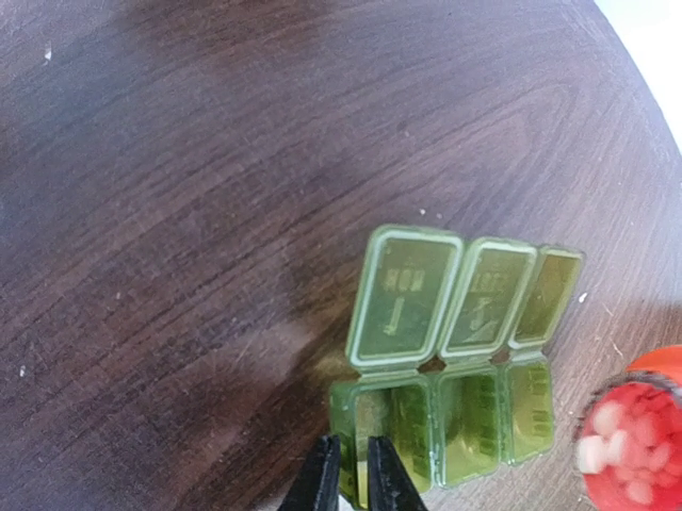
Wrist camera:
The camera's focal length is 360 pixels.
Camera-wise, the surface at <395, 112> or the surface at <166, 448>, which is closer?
The surface at <166, 448>
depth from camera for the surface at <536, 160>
Approximately 168 millimeters
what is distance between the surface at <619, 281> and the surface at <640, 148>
Approximately 157 millimeters
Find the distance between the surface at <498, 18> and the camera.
Approximately 181 millimeters
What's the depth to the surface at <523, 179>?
Approximately 161 millimeters
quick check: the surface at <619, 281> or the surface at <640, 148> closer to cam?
The surface at <619, 281>
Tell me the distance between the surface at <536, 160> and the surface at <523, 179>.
Approximately 20 millimeters
